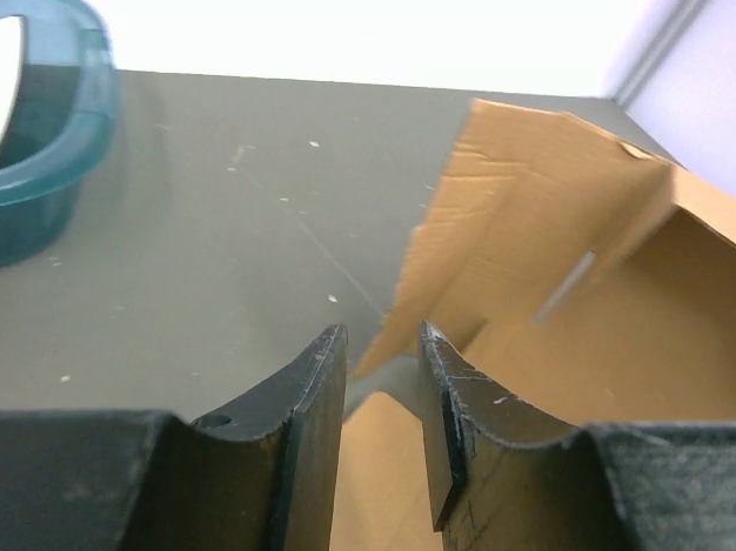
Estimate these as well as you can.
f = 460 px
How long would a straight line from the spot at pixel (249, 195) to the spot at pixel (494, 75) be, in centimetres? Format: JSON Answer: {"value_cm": 44.0}
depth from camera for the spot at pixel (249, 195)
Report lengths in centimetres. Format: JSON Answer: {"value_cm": 38.3}
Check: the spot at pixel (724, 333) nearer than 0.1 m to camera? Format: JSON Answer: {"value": false}
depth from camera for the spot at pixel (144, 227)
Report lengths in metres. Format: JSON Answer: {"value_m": 0.335}
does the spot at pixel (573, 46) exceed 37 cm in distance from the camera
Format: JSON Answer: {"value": true}
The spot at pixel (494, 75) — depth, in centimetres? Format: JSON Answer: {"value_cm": 64.6}
